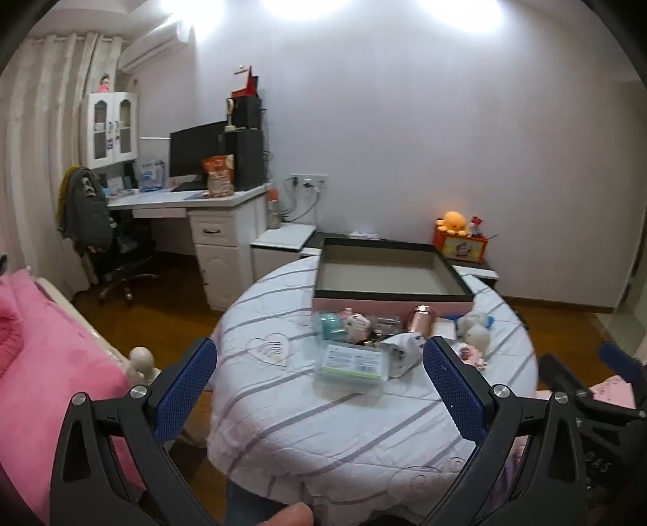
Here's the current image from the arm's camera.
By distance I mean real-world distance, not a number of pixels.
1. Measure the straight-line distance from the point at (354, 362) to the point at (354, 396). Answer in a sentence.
The point at (354, 396) lies at a distance from the point at (354, 362) of about 4.3 cm.
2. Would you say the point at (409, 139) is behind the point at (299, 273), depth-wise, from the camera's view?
yes
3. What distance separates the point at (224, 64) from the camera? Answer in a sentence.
Looking through the camera, the point at (224, 64) is about 128.9 cm away.
